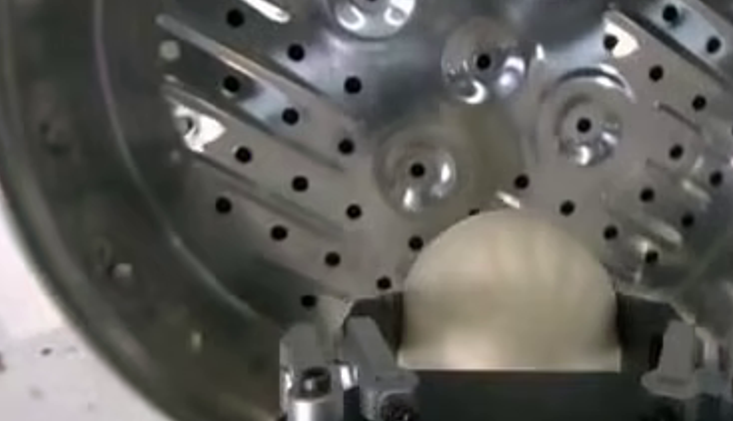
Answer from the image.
Q1. Guess how far pixel <620, 104> is from the lens. Use cm. Answer in a sentence.
A1. Pixel <620, 104> sits about 26.0 cm away.

Q2. Work out how far the perforated tray at <472, 64> is from the camera's viewpoint. Use cm. Tell me briefly.
A2. Roughly 25.8 cm.

Q3. Give the depth of pixel <174, 210> relative to the camera. Use cm. Answer in a sentence.
A3. It's roughly 27.8 cm from the lens.

Q4. How far away does pixel <218, 28> sit from the point where this was shot? Use cm. Answer in a sentence.
A4. It's about 25.3 cm away.

Q5. Between pixel <636, 56> and pixel <62, 408>, which is nearer the lens? Tell me briefly.
A5. Pixel <636, 56>, I think.

Q6. Quick check: how far is the perforated tray at <472, 64> from pixel <174, 210>? Use cm. Answer in a sentence.
A6. It comes to 13.1 cm.

